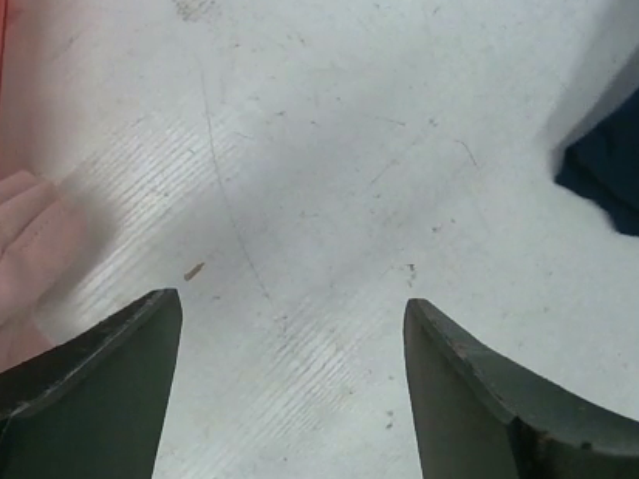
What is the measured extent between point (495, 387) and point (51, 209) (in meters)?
0.18

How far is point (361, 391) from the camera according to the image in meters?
0.32

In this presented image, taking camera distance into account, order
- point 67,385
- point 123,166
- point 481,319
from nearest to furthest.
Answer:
point 67,385 < point 123,166 < point 481,319

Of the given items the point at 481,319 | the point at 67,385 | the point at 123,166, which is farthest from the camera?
the point at 481,319

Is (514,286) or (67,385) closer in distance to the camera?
(67,385)

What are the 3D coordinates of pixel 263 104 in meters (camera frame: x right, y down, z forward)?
(-0.028, -0.068, 0.305)

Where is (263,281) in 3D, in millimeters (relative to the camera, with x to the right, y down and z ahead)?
(-28, 21, 308)

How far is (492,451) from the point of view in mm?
76

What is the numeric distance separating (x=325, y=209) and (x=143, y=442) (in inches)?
8.00

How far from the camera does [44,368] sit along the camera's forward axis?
9.5 cm

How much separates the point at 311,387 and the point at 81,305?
0.400 ft

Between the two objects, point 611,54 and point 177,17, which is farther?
point 611,54

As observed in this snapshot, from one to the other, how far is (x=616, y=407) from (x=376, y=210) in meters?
0.18

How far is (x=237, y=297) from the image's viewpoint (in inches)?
12.03

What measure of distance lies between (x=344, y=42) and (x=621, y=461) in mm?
292

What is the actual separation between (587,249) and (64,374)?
0.32 m

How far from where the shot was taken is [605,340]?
349mm

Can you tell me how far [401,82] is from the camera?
319 mm

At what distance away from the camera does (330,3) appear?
310 mm

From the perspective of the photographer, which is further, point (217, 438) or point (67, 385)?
point (217, 438)

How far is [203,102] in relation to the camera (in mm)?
299

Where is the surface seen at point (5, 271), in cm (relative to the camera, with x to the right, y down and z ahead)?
(-10.4, 1.0, 19.8)

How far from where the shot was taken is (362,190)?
317 millimetres
